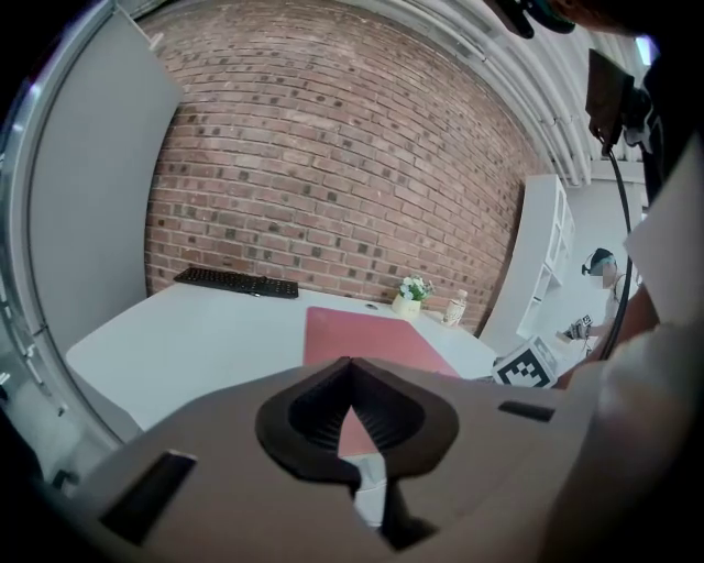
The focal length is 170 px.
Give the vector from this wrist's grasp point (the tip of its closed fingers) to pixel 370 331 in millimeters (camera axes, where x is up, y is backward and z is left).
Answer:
(-111, -388, -56)

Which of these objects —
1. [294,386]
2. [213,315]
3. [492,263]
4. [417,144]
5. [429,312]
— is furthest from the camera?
[492,263]

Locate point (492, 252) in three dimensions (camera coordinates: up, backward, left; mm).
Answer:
(185, -949, -1002)

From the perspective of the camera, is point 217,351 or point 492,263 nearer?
point 217,351

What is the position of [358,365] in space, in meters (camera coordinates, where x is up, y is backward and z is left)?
(-0.054, -0.095, -0.005)

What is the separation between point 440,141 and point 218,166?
3.411ft

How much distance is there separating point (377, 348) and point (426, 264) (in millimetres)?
586

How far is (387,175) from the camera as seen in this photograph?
0.65m

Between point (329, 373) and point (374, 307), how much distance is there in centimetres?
64.8

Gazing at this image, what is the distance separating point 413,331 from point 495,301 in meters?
1.13

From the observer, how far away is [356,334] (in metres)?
0.46

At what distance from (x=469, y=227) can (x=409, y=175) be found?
491mm

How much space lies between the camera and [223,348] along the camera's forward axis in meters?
0.27

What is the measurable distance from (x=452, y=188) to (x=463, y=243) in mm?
324

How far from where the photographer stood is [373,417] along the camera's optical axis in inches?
3.15

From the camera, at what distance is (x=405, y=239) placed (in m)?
0.76

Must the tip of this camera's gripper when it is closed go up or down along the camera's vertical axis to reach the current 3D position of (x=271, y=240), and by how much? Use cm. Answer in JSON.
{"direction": "up", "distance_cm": 20.8}

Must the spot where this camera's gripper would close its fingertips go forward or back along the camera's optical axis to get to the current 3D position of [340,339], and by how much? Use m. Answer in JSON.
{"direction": "forward", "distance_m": 0.309}

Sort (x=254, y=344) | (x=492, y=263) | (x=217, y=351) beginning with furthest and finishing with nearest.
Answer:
1. (x=492, y=263)
2. (x=254, y=344)
3. (x=217, y=351)

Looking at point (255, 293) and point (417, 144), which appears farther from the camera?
point (417, 144)

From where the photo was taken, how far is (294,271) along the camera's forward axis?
68.0 centimetres

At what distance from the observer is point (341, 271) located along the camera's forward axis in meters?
0.73

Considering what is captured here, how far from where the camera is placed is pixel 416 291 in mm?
673

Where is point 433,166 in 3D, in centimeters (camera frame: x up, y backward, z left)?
(56.0, -68.3, -42.1)

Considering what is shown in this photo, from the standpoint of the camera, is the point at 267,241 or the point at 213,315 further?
the point at 267,241

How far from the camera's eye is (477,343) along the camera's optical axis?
1.911 ft

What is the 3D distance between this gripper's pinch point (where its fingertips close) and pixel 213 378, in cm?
26.8
